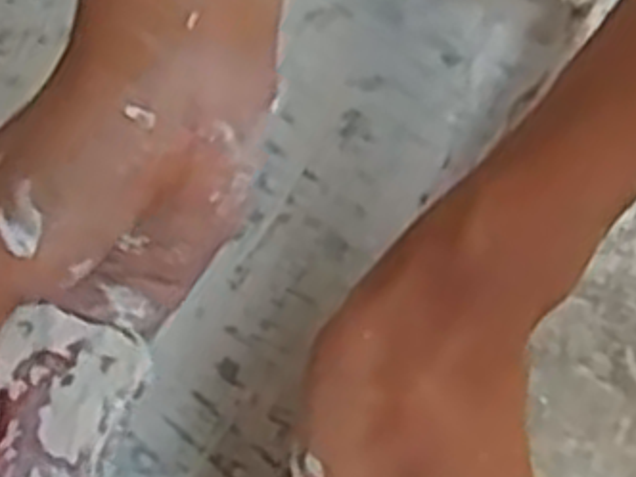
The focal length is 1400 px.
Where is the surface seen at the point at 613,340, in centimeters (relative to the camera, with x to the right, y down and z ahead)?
(9.8, 3.5, 48.4)

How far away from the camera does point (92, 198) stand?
1.084 ft

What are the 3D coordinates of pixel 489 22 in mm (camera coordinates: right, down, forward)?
(59, -76, 516)

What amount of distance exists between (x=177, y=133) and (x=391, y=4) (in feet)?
0.648

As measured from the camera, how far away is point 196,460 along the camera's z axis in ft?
1.399

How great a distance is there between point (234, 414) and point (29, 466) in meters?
0.087

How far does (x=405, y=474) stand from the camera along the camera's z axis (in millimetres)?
340

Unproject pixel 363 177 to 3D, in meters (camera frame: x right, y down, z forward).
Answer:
(0.014, -0.020, 0.479)

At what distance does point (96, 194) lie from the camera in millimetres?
331

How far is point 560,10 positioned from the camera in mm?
513

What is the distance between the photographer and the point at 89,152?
12.94 inches

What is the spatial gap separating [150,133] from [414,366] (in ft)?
0.288

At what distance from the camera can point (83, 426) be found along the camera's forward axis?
0.362m

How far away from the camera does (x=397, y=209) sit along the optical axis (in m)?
0.475

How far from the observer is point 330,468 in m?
0.338
